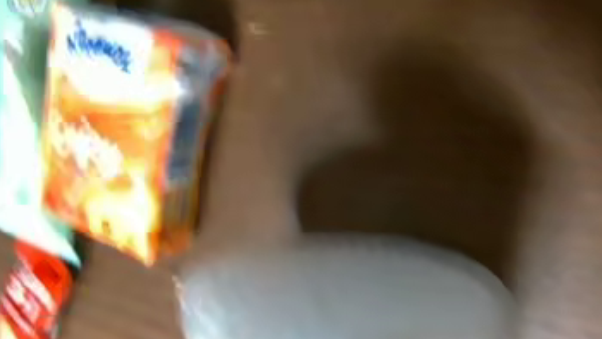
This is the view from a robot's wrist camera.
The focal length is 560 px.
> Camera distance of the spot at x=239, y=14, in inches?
~7.2 inches
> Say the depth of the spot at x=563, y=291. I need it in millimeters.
~155 millimeters
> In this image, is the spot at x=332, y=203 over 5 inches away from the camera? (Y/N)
Y
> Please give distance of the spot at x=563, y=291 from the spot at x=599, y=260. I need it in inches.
~0.5 inches
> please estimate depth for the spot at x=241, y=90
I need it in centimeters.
~18.7 centimeters
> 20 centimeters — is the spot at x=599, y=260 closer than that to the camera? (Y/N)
Y
